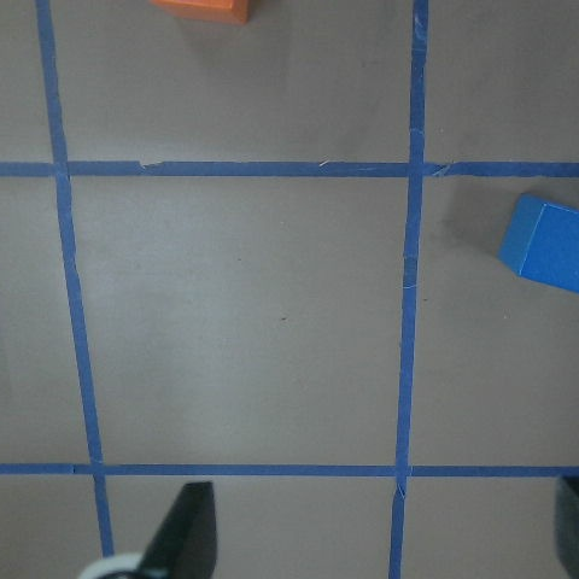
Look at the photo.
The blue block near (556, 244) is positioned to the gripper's right.
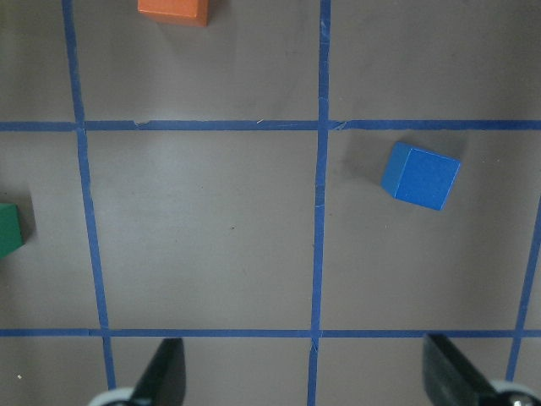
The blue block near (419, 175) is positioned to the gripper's right.
